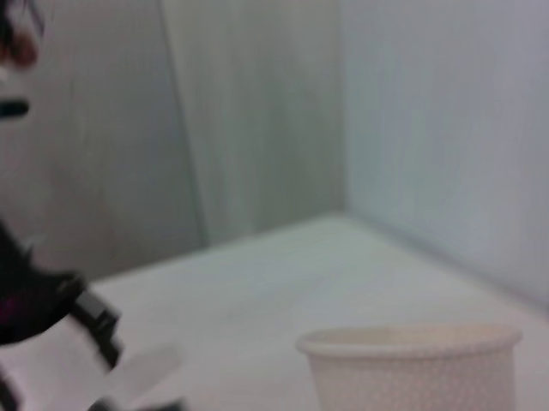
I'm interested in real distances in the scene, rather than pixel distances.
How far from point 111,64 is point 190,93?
0.755 feet

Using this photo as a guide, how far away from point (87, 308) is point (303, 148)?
2.281 ft

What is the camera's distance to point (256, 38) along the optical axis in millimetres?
1100

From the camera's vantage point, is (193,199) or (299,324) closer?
(299,324)

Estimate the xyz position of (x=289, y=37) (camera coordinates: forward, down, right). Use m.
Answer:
(0.983, -0.320, 0.017)

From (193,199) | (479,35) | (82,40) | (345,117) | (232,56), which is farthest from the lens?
(193,199)

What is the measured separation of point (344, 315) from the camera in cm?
58.9

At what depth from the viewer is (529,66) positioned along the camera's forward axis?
1.719ft

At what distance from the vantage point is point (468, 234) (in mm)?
645

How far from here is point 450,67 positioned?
24.33 inches

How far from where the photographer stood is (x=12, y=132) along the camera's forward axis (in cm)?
147.2

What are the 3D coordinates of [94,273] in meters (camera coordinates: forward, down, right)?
(1.663, 0.213, -0.590)

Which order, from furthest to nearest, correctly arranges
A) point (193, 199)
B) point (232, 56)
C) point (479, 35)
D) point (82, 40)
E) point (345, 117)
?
point (193, 199), point (82, 40), point (232, 56), point (345, 117), point (479, 35)

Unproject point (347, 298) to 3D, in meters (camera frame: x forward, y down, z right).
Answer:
(0.627, 0.111, 0.081)

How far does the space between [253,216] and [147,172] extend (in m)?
0.478

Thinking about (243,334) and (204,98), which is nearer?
(243,334)

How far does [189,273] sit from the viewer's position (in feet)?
2.441

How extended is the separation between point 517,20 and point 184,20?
109.4 centimetres

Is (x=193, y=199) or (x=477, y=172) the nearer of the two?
(x=477, y=172)

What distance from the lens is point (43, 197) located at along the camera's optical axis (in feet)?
5.076

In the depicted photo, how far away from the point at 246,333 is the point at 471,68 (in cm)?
39.0

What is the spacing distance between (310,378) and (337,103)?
52.3 centimetres

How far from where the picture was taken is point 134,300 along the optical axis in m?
0.682
